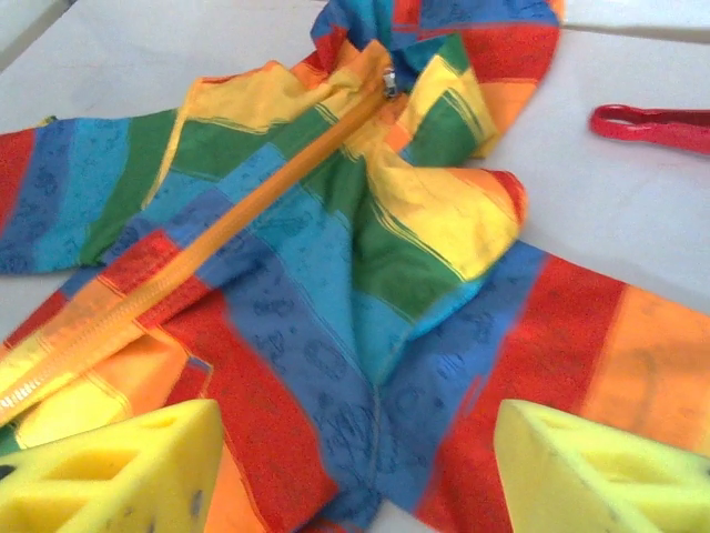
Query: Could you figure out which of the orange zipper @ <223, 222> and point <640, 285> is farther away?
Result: the orange zipper @ <223, 222>
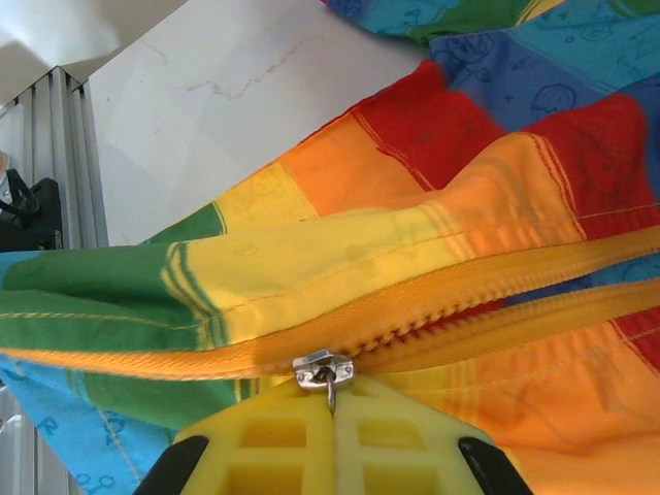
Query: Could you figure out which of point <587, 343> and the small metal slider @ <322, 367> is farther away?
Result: point <587, 343>
